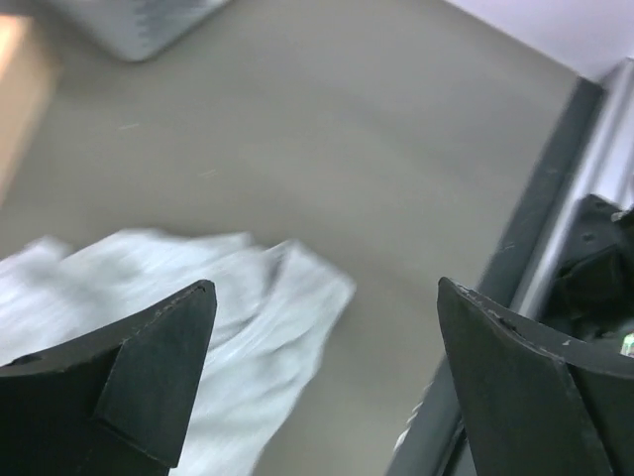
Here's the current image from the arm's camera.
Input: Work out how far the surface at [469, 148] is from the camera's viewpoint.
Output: 373 millimeters
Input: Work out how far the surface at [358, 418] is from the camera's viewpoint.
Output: 273 millimeters
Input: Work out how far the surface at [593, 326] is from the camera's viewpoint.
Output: 303 millimeters
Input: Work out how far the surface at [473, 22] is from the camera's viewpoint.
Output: 442 millimeters
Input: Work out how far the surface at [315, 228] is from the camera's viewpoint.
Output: 322 millimeters
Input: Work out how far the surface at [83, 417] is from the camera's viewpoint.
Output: 69 millimeters
